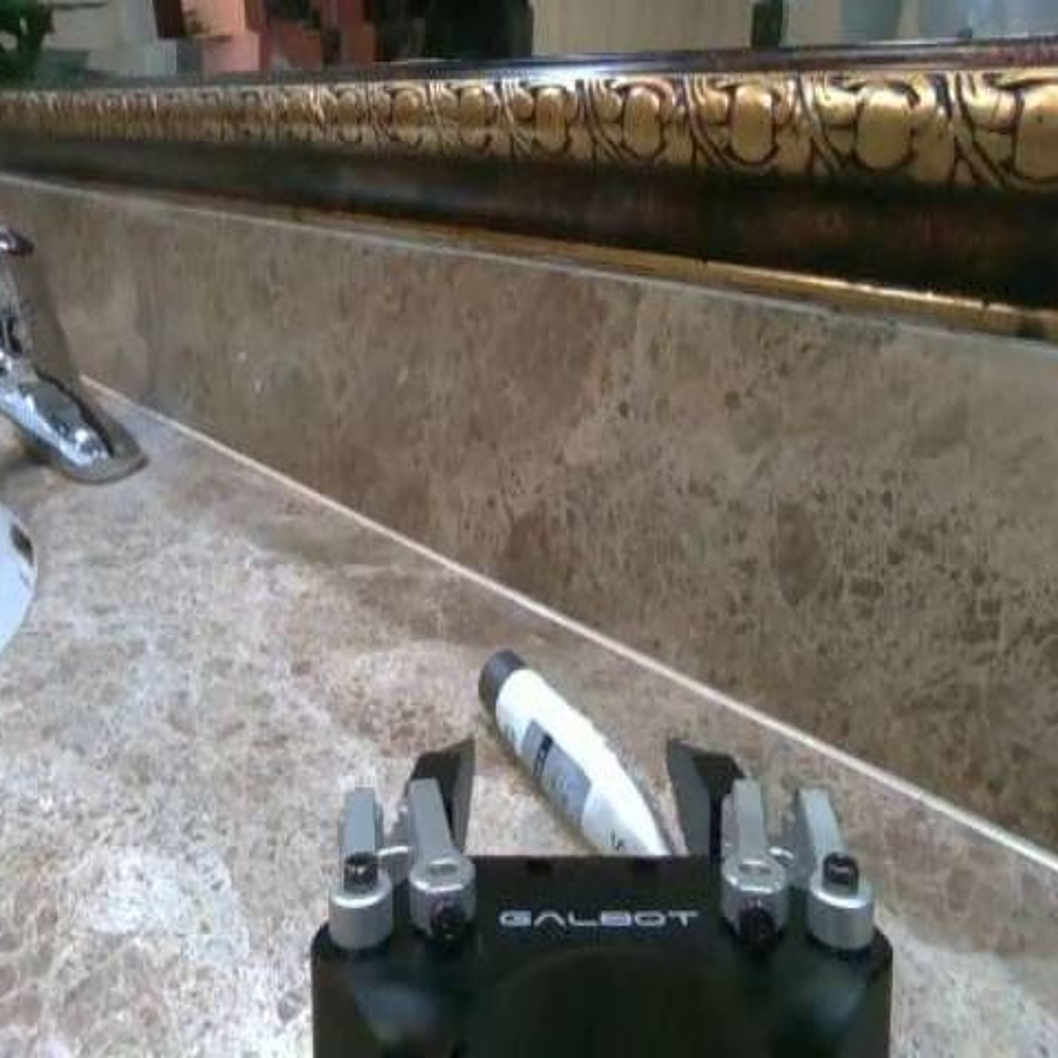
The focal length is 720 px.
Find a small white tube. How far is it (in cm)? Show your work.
Position in the image: (558, 743)
Edge pixels: (541, 786), (602, 736)
Apparent span = sqrt((602 - 541)**2 + (786 - 736)**2) = 79 px
Real span ~ 2.8 cm
Depth = focal length * real span / apparent span = 720 * 2.8 / 79 = 25.5 cm
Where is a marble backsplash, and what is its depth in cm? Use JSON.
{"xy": [951, 549], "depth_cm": 23.1}
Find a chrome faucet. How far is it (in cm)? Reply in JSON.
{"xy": [9, 358], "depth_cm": 47.2}
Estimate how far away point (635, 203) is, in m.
0.268
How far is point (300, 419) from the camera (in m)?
0.442
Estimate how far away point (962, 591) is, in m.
0.232
